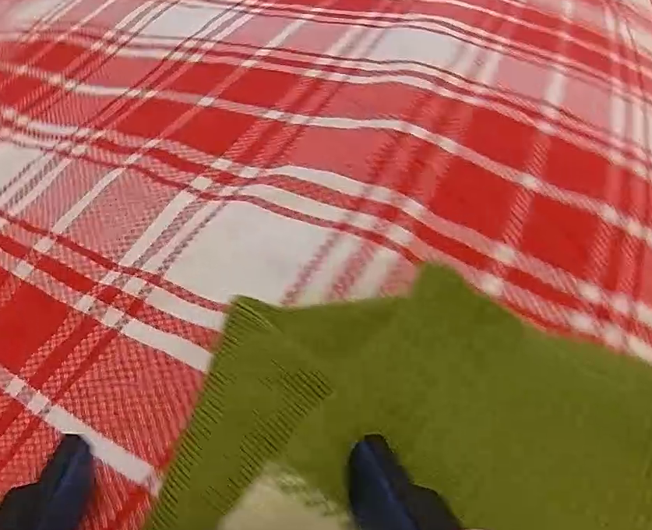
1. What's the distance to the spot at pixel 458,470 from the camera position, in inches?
4.4 in
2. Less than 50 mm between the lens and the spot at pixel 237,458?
no
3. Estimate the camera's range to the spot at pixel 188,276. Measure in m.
0.163 m
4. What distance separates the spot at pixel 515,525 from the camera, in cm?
10.4 cm
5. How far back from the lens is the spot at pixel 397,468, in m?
0.097 m
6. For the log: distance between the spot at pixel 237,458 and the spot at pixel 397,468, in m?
0.041 m
